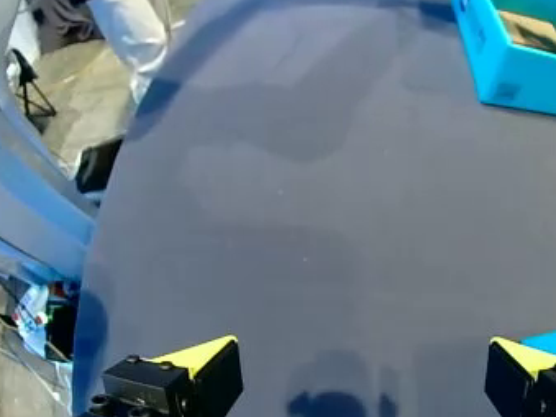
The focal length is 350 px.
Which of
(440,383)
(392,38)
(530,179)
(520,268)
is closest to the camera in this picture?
(440,383)

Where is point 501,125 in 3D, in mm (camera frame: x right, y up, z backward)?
(372, 148, -487)

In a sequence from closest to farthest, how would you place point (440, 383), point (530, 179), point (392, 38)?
1. point (440, 383)
2. point (530, 179)
3. point (392, 38)

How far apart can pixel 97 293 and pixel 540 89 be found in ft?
2.618

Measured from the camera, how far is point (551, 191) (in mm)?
420

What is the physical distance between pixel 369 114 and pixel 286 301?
321 mm

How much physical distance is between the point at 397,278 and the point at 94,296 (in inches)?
17.75

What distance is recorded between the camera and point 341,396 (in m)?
0.363

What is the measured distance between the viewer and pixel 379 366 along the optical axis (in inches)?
14.56

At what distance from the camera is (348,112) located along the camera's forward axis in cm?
54.1

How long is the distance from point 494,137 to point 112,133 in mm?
1800

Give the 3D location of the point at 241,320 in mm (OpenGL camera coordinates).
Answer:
(-50, -141, -425)

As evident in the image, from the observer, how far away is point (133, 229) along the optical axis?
512 mm

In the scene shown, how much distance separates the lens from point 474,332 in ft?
1.190

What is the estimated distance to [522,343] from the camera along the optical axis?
33.5cm

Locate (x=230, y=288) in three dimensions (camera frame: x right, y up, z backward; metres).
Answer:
(-0.065, -0.103, -0.446)

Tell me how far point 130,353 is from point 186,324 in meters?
0.102

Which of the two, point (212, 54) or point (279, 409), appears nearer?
point (279, 409)

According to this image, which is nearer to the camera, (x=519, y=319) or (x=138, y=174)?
(x=519, y=319)

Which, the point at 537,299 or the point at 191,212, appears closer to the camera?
the point at 537,299

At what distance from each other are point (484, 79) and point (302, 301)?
475 millimetres

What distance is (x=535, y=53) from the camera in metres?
0.380

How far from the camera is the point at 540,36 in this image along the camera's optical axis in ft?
1.892
